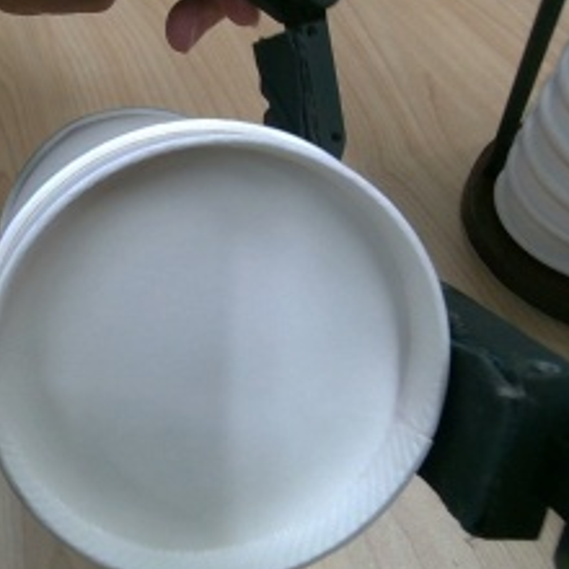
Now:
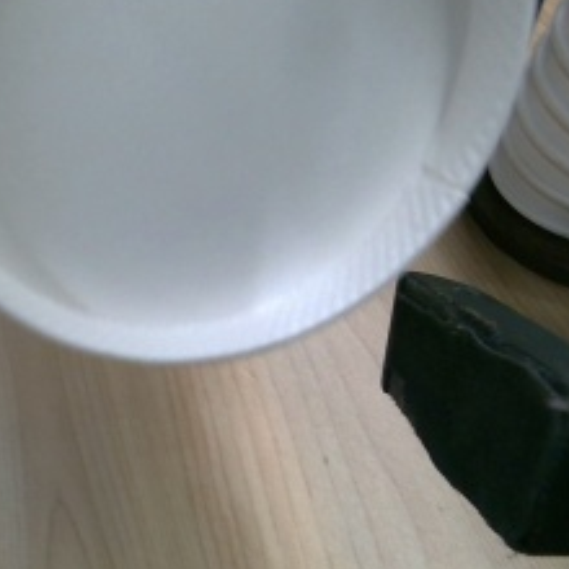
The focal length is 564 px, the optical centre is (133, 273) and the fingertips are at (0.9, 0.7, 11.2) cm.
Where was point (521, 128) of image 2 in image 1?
[528, 168]
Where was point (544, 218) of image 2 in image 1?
[552, 258]
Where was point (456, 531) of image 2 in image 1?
out of view
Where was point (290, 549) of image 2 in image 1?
out of view
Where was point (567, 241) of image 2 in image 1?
out of view
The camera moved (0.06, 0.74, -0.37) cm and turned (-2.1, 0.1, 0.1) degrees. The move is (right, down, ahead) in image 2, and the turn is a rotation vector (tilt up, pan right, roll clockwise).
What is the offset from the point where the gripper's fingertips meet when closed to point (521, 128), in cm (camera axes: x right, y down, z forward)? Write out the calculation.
Match in image 1: (528, 168)
Lens distortion: small
Corrected for the turn = (528, 168) rotated by (2.1, -0.1, -0.1) degrees = (529, 146)
Disparity in y = 146 - 128 = 18 px
Pixels from centre = 146 - 273 = -127 px
Depth = (focal length · move down - pixels from centre · move ahead) / disparity = (564 · 0.74 - (-127) · (-0.37)) / 18 = (417.36 - 46.99) / 18 = 370.37 / 18 = 20.6 cm
Right of the camera ≈ 14.3 cm
Down from the camera ≈ -5.4 cm
From the fingertips = (right, down, depth) - fingertips = (14.3, -5.4, 20.6) - (0.9, 0.7, 11.2) = (13.4, -6.1, 9.4) cm
Is that point where the fingertips would close? no
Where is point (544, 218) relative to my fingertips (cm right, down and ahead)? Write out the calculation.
Match in image 1: (552, 258)
Lens distortion: small
Corrected for the turn = (552, 258) rotated by (2.1, -0.1, -0.1) degrees = (551, 237)
Disparity in y = 237 - 218 = 19 px
Pixels from centre = 237 - 273 = -36 px
Depth = (focal length · move down - pixels from centre · move ahead) / disparity = (564 · 0.74 - (-36) · (-0.37)) / 19 = (417.36 - 13.32) / 19 = 404.04 / 19 = 21.3 cm
Right of the camera ≈ 15.7 cm
Down from the camera ≈ -2.1 cm
From the fingertips = (right, down, depth) - fingertips = (15.7, -2.1, 21.3) - (0.9, 0.7, 11.2) = (14.8, -2.8, 10.1) cm
Is that point where the fingertips would close? no
